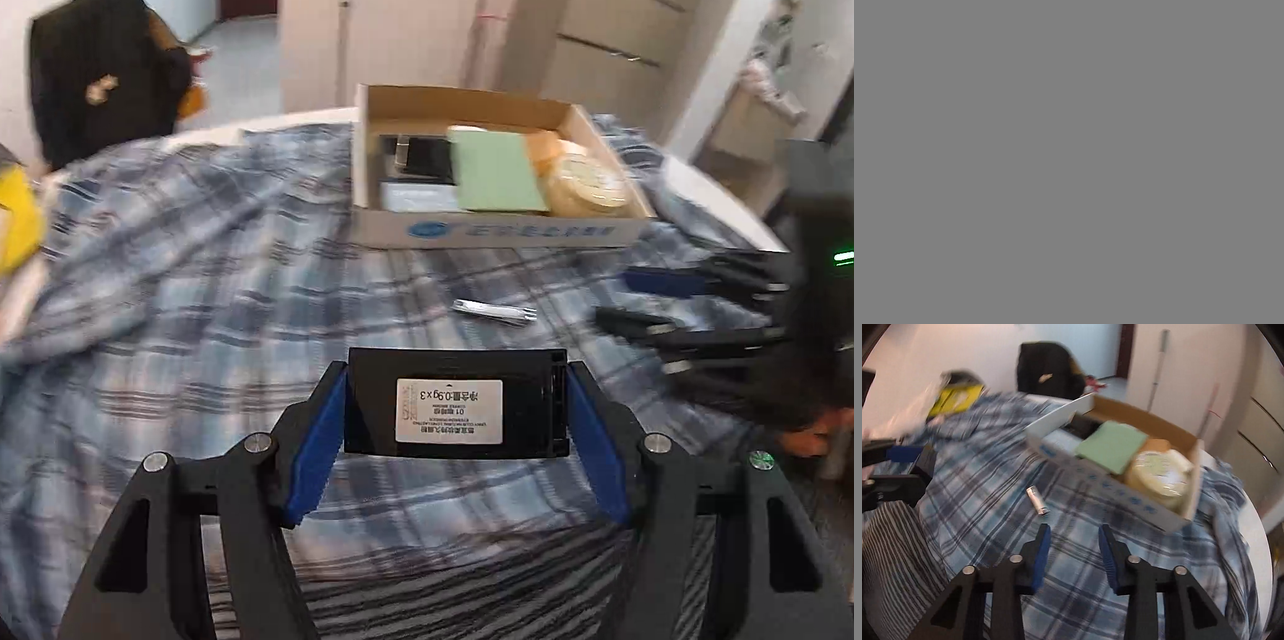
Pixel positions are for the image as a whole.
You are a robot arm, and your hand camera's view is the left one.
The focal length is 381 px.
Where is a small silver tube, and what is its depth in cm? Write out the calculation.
Location: (493, 312)
Edge pixels: (451, 307), (537, 318)
Span in the image = sqrt((537 - 451)**2 + (318 - 307)**2) = 87 px
Real span ~ 6.0 cm
Distance from the camera = focal length * real span / span in the image = 381 * 6.0 / 87 = 26.3 cm
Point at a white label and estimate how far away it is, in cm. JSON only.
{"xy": [454, 402], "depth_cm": 10.8}
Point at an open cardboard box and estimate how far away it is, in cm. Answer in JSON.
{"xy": [493, 228], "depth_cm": 27.2}
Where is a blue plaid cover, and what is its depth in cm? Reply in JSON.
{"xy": [209, 247], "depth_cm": 23.9}
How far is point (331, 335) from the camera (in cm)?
21.9
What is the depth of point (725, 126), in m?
1.500
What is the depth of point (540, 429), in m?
0.105
